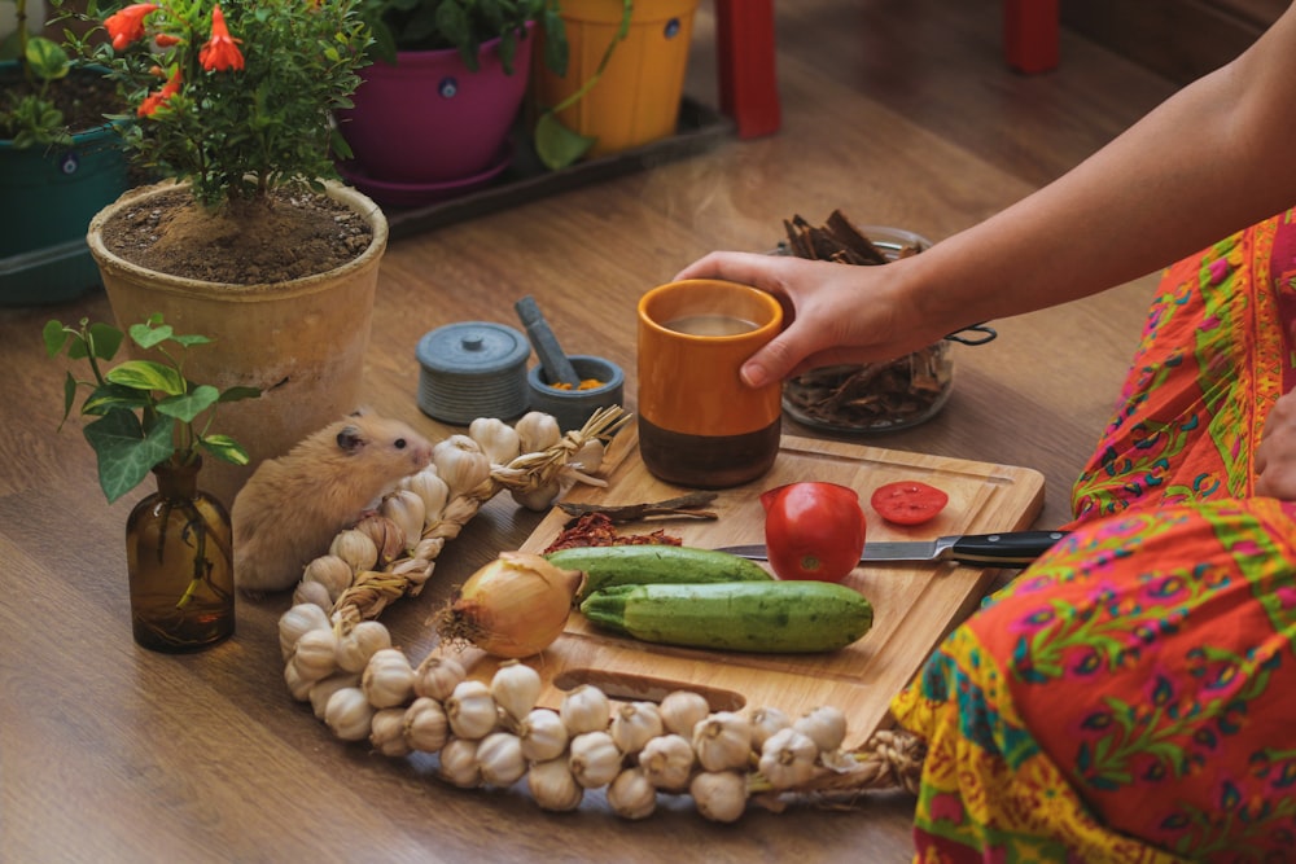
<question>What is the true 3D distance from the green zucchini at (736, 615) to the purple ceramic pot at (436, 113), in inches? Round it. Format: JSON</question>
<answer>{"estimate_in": 28}</answer>
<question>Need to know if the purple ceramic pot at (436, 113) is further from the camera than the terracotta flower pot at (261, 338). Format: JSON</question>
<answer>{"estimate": true}</answer>
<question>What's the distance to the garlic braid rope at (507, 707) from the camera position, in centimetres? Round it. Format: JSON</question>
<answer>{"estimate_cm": 139}</answer>
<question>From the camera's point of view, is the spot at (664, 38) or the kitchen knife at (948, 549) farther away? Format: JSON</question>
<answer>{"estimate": "spot at (664, 38)"}</answer>
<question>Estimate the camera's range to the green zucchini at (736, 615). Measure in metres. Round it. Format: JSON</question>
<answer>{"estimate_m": 1.44}</answer>
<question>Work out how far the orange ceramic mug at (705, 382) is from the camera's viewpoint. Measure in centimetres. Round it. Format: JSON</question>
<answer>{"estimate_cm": 156}</answer>
